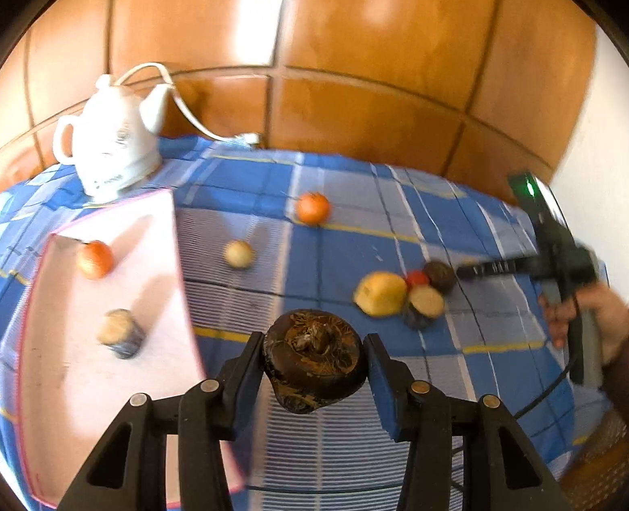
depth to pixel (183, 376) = 14.4 cm.
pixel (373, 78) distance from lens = 36.3 cm.
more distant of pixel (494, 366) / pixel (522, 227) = Pixel (522, 227).
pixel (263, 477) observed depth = 10.7 cm.
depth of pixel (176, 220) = 25.9 cm.
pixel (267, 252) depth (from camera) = 25.0 cm.
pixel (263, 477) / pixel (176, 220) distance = 26.9 cm.
